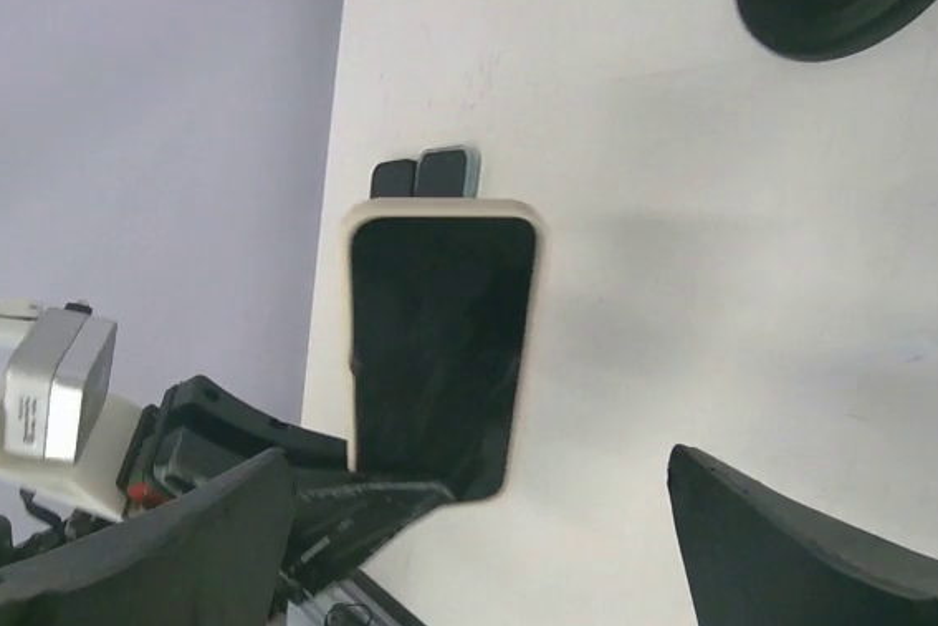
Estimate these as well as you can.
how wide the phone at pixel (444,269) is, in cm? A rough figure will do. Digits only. 7
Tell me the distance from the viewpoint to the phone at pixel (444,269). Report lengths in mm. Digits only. 234
